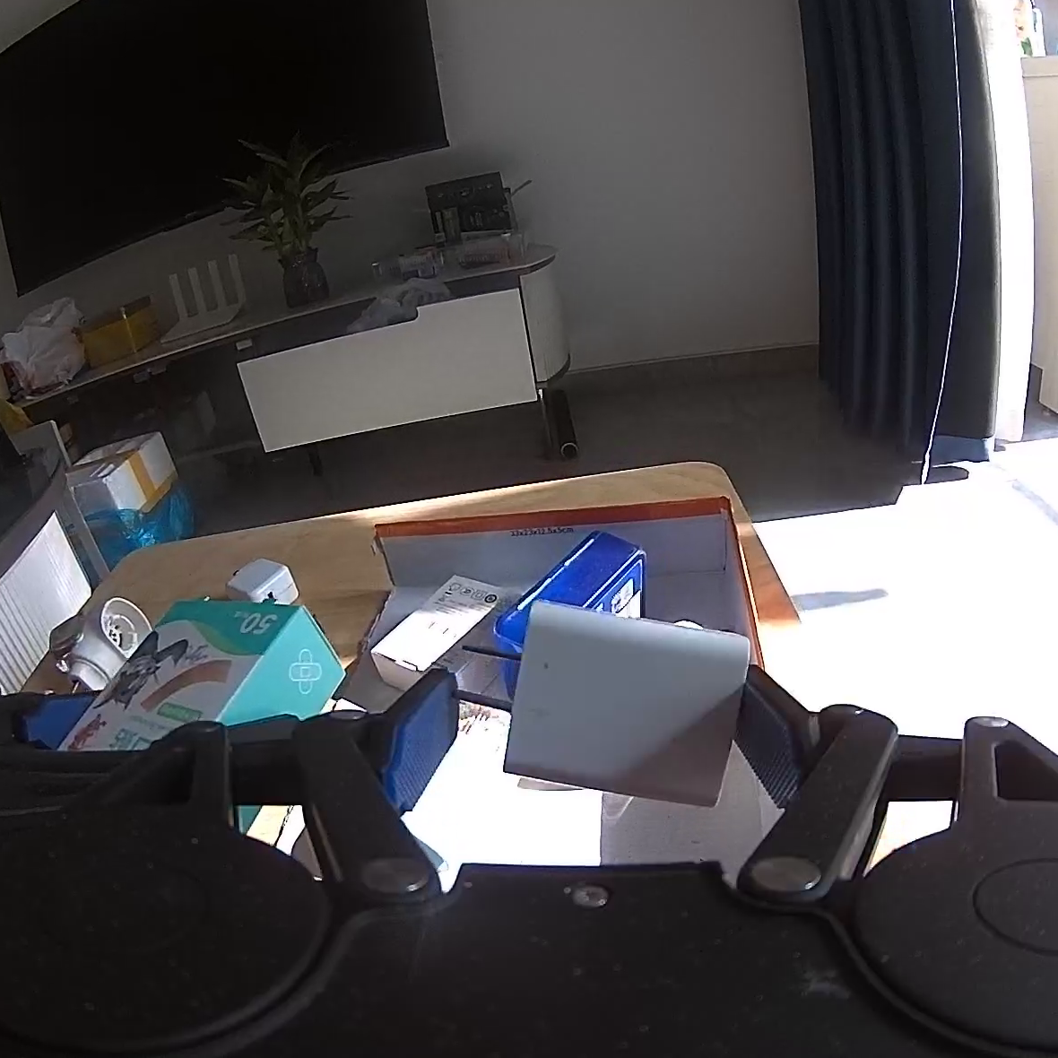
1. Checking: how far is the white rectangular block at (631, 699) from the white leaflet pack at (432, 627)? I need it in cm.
Roughly 25.0 cm in a straight line.
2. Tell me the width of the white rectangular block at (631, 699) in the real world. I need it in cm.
I'd estimate 3.9 cm.
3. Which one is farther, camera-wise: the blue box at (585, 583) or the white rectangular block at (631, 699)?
the blue box
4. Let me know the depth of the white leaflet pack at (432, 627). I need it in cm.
About 34.4 cm from the camera.
